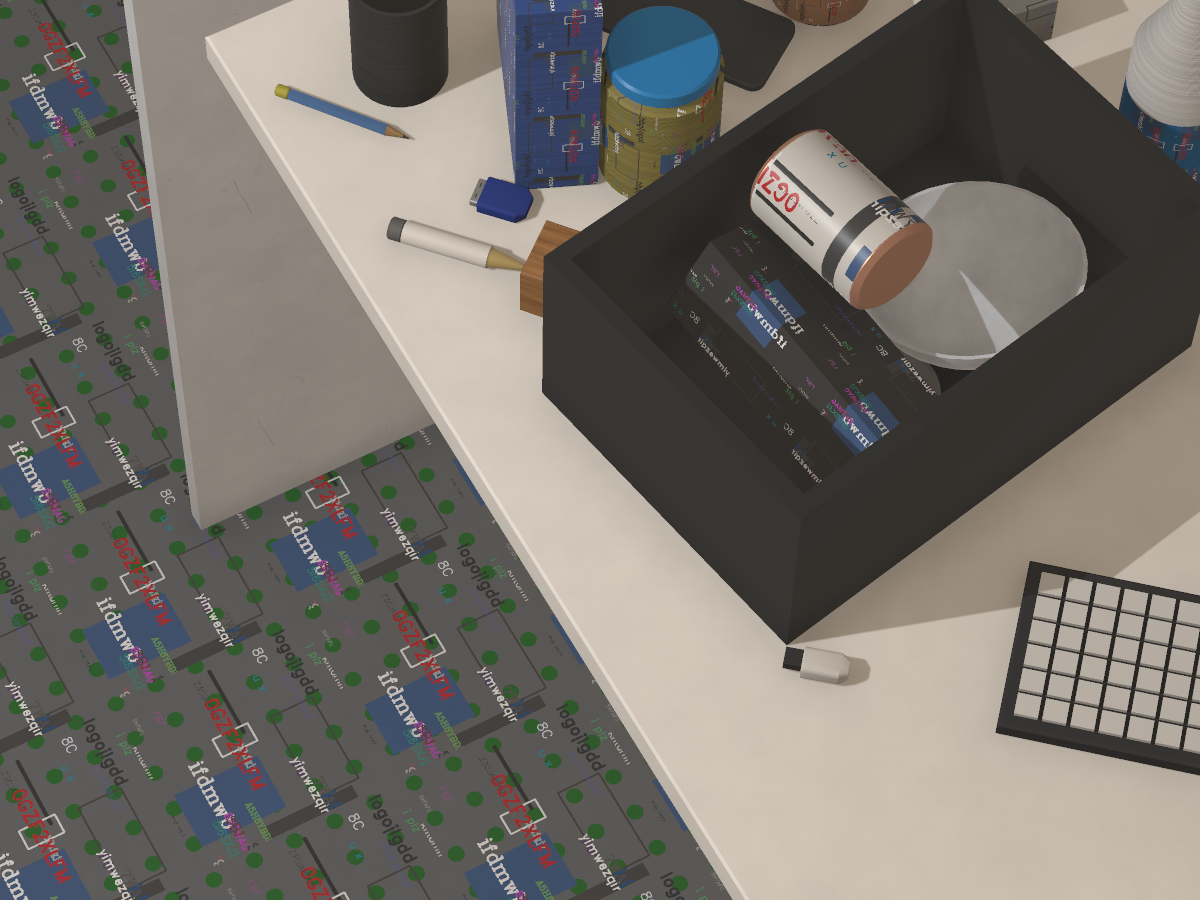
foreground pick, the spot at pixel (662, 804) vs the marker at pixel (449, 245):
The marker at pixel (449, 245).
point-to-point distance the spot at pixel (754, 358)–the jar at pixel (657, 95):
20 cm.
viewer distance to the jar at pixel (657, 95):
285 cm.
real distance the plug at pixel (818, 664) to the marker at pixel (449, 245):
42 cm.
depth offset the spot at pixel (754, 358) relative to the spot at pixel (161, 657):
-99 cm.
